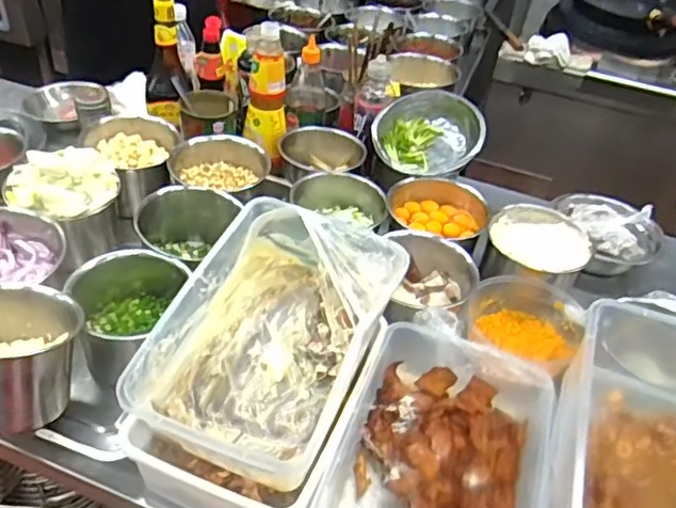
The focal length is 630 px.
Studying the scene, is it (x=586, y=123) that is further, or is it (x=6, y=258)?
(x=586, y=123)

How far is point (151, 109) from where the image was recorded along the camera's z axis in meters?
1.15

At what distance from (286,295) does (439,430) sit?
24.7 cm

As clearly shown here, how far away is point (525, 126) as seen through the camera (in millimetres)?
1915

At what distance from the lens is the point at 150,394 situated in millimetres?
639

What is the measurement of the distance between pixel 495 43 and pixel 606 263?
102.2cm

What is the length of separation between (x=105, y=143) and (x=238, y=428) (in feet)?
1.98

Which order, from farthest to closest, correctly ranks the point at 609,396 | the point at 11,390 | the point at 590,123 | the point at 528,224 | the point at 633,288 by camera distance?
the point at 590,123 → the point at 633,288 → the point at 528,224 → the point at 609,396 → the point at 11,390

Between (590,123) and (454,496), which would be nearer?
(454,496)

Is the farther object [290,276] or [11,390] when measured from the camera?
[290,276]

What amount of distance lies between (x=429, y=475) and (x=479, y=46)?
130.5 centimetres

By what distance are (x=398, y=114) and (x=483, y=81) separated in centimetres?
83.0

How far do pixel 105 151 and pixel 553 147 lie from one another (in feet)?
4.43

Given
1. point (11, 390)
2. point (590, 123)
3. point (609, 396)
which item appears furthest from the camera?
point (590, 123)

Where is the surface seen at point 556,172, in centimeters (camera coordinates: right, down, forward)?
(65.4, -23.9, 195.6)

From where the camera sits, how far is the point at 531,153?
1954mm

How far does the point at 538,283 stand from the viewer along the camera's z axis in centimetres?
91.0

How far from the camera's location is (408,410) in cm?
76.8

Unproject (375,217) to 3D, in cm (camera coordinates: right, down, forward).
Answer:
(6.0, -5.6, 102.7)

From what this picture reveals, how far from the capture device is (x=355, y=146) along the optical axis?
1.14 metres

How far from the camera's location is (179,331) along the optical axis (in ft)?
2.20

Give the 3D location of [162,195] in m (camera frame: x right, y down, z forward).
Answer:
(-0.240, -0.077, 0.859)

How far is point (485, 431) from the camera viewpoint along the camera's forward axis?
2.374ft
